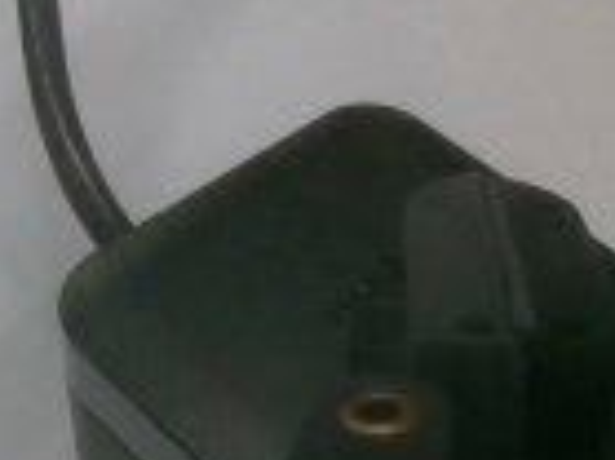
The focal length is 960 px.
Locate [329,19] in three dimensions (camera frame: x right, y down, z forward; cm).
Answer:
(0.6, -5.5, 25.1)

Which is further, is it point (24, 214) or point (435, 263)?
point (24, 214)

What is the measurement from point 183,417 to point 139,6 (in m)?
0.166

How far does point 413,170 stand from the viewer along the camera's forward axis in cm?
12.9

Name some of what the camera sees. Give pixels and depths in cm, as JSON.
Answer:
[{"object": "cube", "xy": [214, 280], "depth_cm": 11.3}]

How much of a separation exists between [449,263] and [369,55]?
161 mm

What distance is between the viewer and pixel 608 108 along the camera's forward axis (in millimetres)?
239

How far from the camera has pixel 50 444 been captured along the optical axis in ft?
0.533

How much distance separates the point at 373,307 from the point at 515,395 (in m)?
0.026

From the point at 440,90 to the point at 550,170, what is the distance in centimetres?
3.5

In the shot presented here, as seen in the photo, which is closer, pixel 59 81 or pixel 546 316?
pixel 546 316

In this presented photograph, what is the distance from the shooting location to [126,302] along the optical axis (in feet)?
0.361

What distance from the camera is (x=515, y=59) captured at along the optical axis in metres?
0.248

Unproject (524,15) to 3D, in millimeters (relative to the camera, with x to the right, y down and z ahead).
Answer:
(61, -60, 264)

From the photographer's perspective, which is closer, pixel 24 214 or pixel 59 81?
pixel 59 81

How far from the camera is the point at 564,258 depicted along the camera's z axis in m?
0.089

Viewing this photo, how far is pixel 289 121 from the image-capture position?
222mm

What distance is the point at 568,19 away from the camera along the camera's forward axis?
0.865ft
